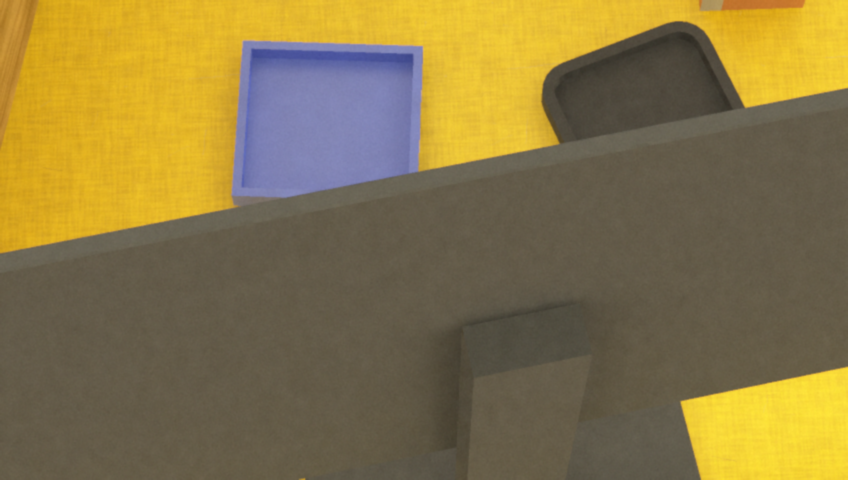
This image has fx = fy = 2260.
What is the direct line distance between the tray at (324, 117) and the point at (347, 70)? (in meters) Return JSON.
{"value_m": 0.03}
What is the direct line distance between the point at (348, 170) and the point at (685, 60)? (in meters) Return JSON.
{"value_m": 0.22}
What is the direct line distance between the point at (647, 403) and the point at (357, 162)? (in meters) Return JSON.
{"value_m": 0.25}
What is the direct line distance between the point at (419, 352) and the point at (394, 165)? (in meters) Return JSON.
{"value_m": 0.32}
How much distance separates the camera from the tray at (324, 117)? (in meters) Return JSON.
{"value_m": 1.37}
the depth at the point at (419, 352)? (in meters) Return JSON.
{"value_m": 1.05}
Say whether the point at (685, 60) is located less than 2 m from the camera that shot this. Return JSON.
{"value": true}
